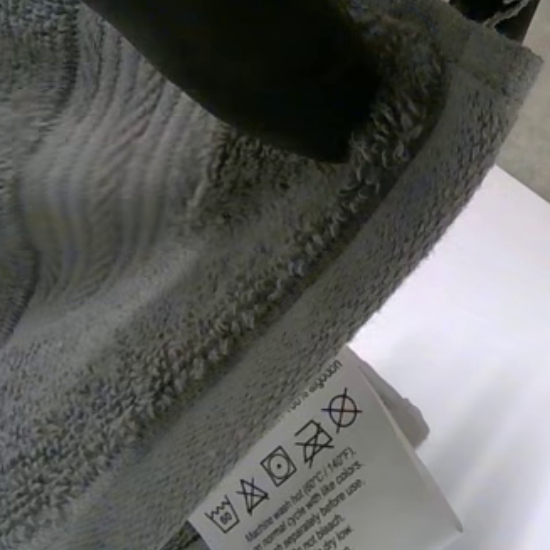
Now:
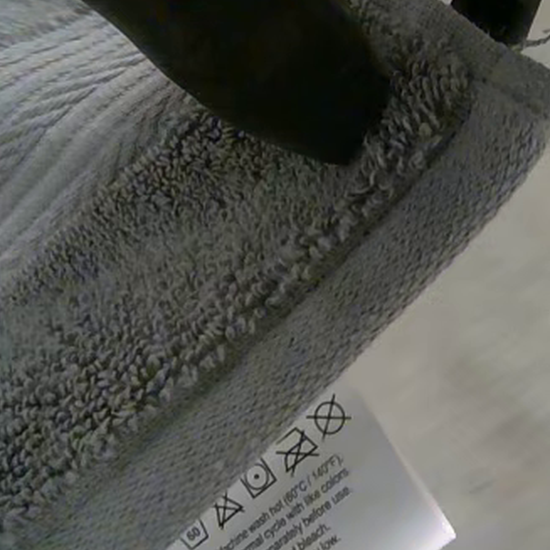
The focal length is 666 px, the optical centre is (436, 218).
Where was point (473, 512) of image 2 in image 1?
out of view
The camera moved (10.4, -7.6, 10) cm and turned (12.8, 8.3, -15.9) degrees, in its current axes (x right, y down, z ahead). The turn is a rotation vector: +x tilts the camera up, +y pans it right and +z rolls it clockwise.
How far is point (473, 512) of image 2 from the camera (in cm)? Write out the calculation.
Same point in image 1: out of view, so can't triangulate
Estimated depth ≈ 55.0 cm
